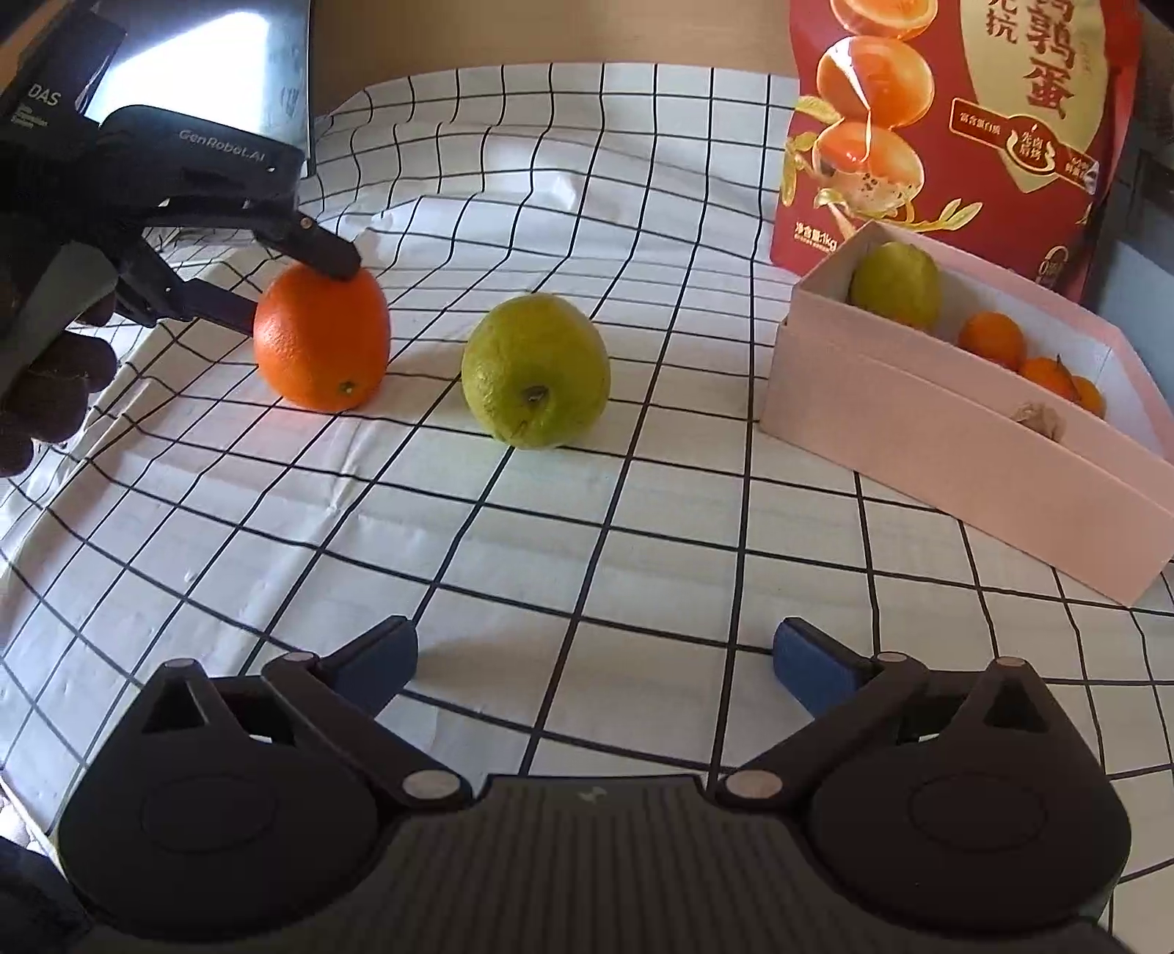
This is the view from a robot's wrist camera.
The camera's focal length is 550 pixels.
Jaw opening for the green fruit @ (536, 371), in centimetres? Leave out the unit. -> 5.6
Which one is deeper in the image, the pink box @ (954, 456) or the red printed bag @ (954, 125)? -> red printed bag
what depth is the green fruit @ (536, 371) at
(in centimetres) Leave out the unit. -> 18.5
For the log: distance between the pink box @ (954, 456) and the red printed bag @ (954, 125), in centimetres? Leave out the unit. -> 24.8
